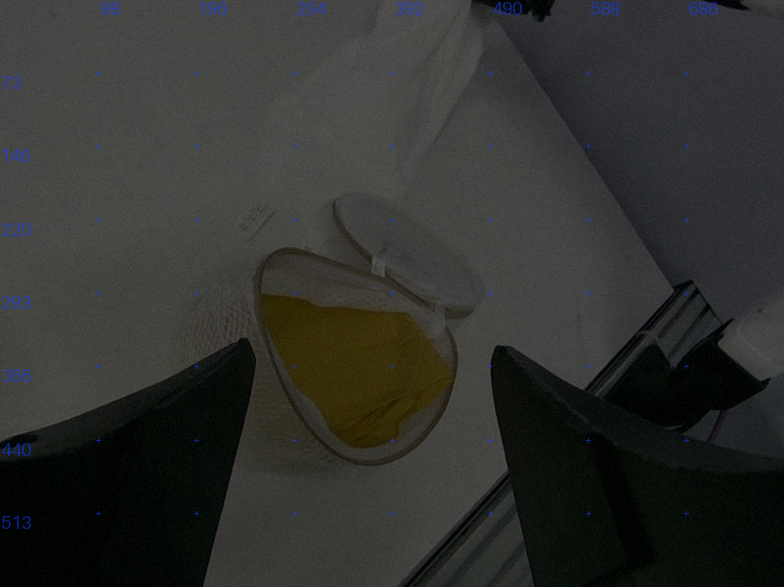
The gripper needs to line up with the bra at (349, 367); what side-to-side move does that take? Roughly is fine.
23 mm left
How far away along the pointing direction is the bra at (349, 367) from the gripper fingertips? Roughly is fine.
91 mm
